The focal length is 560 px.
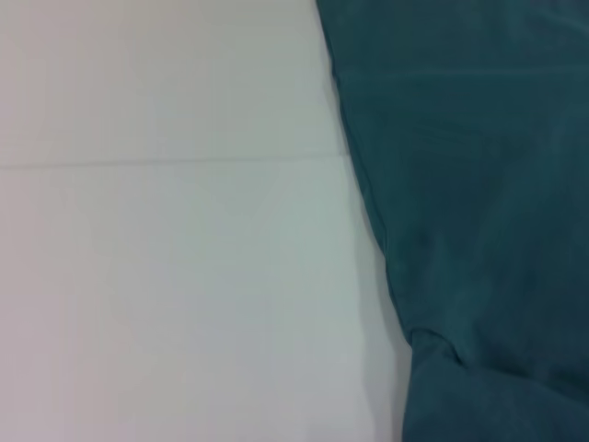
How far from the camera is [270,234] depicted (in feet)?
0.895

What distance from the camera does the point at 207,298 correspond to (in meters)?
0.250

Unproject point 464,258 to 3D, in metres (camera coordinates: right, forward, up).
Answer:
(0.083, 0.266, -0.016)

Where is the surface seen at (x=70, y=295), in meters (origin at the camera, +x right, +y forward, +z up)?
(-0.096, 0.249, -0.032)

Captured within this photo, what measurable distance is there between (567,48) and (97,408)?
353 mm

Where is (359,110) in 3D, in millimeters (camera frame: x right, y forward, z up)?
(41, 327, 66)

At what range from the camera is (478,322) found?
0.246 metres

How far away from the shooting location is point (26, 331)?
237 mm

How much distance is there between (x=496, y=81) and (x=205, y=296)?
0.741 ft

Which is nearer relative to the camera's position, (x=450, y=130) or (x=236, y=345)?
(x=236, y=345)

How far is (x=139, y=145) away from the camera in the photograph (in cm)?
30.7

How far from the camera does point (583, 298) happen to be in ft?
0.839

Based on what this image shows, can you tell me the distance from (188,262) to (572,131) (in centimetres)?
23.0

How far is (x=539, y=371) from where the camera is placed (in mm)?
234

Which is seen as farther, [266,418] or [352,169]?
[352,169]

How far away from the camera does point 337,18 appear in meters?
0.382

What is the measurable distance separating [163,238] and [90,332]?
55mm

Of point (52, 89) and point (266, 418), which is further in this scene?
point (52, 89)

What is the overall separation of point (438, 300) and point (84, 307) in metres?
0.156

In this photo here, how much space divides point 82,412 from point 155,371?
30mm

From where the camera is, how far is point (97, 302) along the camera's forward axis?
9.73 inches
